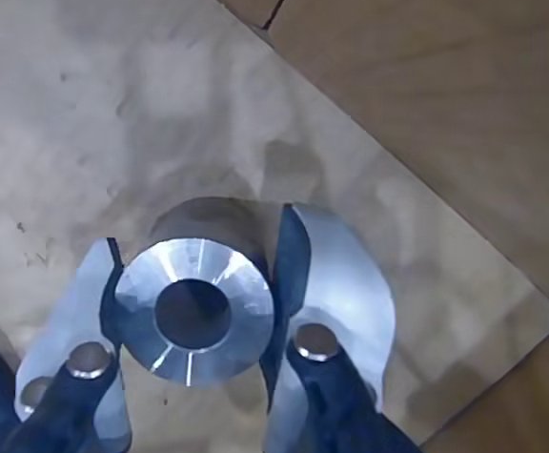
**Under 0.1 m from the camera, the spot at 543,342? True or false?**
false

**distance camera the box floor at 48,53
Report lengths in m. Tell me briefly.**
0.130 m.

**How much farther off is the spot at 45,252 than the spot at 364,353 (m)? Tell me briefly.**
About 0.057 m.

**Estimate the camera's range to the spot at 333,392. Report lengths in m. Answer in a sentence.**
It's about 0.081 m away.

